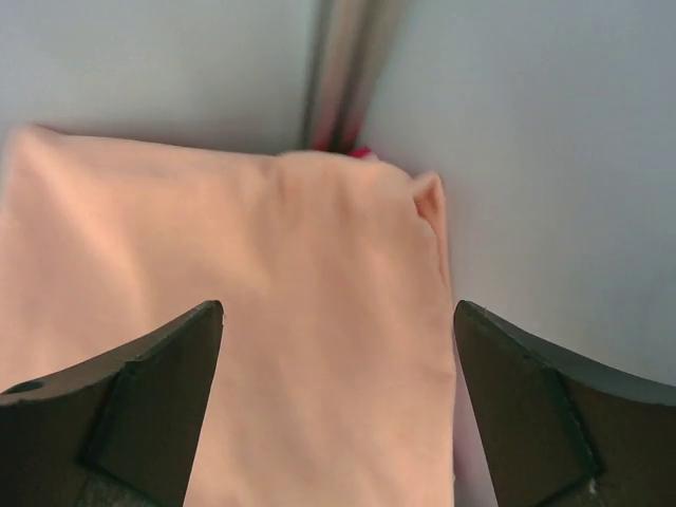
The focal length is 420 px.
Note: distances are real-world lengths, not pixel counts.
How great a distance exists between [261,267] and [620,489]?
7.20 inches

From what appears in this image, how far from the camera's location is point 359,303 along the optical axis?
0.703 ft

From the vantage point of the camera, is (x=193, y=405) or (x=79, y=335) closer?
(x=193, y=405)

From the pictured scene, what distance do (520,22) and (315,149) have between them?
168mm

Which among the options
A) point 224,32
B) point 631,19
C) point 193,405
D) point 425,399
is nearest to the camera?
point 631,19

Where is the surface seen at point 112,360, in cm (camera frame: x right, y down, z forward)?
(-5.1, 2.3, 9.1)

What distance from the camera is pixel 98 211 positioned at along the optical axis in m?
0.213

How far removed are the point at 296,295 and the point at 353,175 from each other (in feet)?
0.227

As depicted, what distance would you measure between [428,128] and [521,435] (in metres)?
0.122

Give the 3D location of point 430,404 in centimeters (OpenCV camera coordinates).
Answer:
(4.6, 7.7, 21.7)

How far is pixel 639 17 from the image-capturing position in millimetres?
85

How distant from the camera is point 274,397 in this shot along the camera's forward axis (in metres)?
0.211

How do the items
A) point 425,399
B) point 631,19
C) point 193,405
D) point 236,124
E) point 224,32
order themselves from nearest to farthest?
point 631,19
point 193,405
point 224,32
point 425,399
point 236,124

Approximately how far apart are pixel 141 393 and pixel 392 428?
15.4 centimetres

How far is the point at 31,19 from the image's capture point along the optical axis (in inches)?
5.92

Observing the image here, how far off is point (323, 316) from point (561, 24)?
0.159 m

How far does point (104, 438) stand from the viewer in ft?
0.248

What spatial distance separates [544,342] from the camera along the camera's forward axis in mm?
102

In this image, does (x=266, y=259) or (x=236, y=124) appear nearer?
(x=266, y=259)

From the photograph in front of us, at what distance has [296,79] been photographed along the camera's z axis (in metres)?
0.230

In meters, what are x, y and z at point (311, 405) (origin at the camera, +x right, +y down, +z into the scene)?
(-0.016, 0.075, 0.211)

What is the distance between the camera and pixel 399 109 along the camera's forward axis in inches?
7.41

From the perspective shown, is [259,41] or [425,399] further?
[425,399]
